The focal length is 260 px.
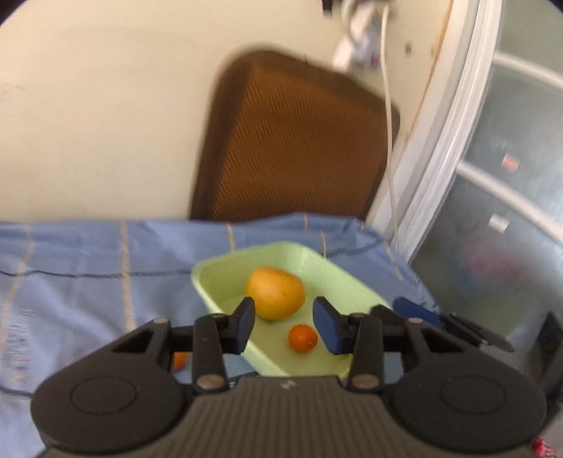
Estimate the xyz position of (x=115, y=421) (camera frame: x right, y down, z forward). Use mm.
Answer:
(-38, 39, 38)

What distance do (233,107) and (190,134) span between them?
70 mm

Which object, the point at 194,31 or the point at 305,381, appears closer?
the point at 305,381

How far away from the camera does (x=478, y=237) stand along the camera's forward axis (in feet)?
1.39

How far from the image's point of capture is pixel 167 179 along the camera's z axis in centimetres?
33.7

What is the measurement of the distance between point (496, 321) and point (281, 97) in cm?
56.1

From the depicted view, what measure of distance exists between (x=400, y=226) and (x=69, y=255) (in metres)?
0.65

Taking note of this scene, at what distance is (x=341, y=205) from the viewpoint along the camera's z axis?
20.29 inches

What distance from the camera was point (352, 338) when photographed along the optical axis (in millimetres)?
98

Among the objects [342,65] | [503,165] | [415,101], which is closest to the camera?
[342,65]

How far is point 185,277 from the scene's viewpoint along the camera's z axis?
0.31 m

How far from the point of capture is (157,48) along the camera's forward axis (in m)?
0.23

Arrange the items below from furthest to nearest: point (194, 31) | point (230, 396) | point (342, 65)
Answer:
point (342, 65), point (194, 31), point (230, 396)

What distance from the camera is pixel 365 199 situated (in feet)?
1.78

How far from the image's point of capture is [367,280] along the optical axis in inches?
16.85

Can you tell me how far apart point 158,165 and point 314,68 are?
0.26 m

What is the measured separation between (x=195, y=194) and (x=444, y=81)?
562 millimetres

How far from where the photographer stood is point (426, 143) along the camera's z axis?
0.49 m

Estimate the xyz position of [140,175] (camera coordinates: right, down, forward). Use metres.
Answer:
(-0.205, -0.092, 0.314)

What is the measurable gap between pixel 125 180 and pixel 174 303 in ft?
0.61

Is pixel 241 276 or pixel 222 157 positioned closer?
pixel 241 276

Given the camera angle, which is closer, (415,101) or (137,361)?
(137,361)

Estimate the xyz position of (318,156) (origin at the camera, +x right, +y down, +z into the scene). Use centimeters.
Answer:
(5.1, -14.4, 42.0)
